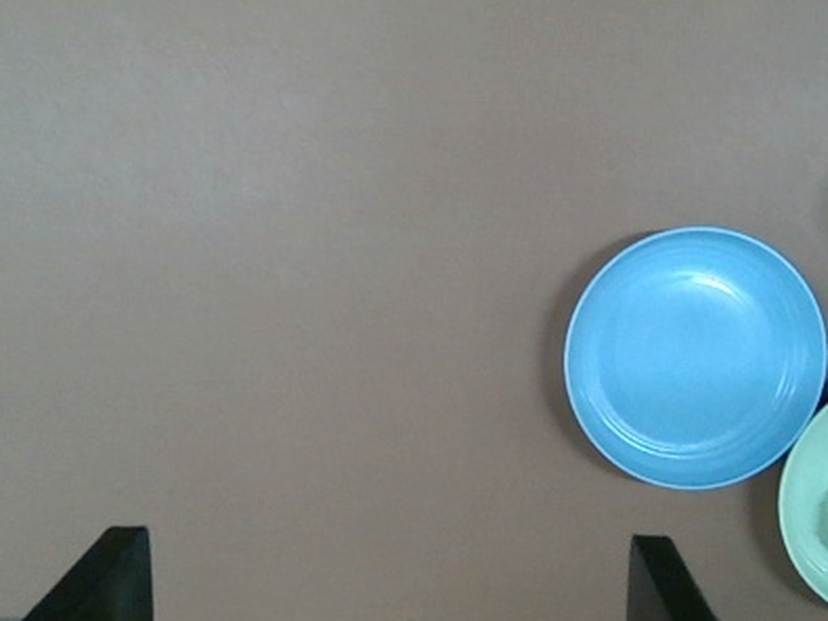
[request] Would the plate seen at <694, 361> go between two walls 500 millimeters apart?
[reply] yes
